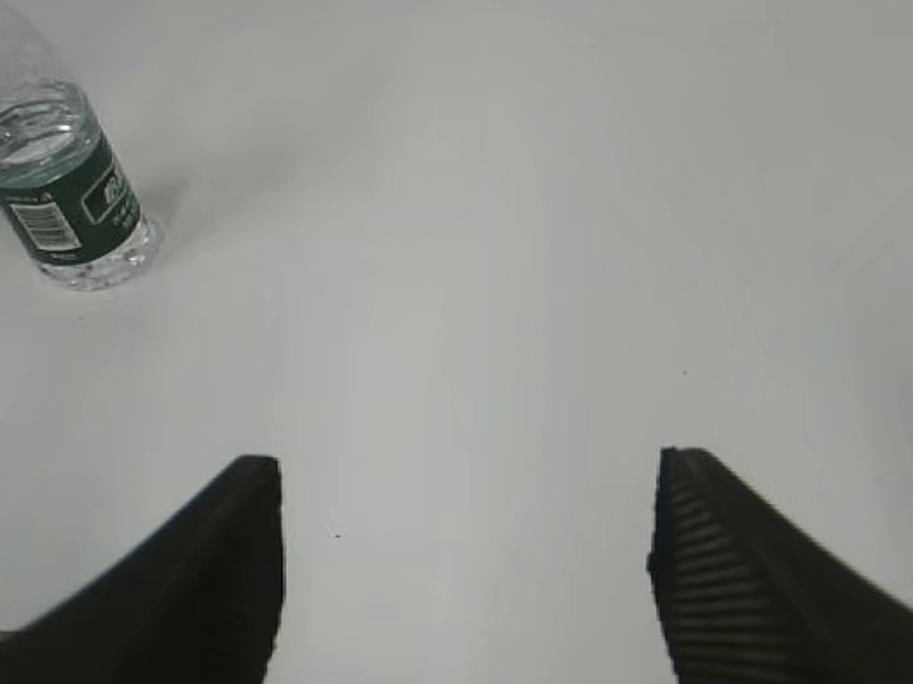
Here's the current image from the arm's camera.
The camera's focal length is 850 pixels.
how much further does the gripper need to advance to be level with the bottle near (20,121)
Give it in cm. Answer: 28.5
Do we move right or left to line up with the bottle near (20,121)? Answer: left
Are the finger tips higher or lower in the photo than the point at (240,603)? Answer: higher
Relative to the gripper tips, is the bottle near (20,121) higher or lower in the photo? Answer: higher
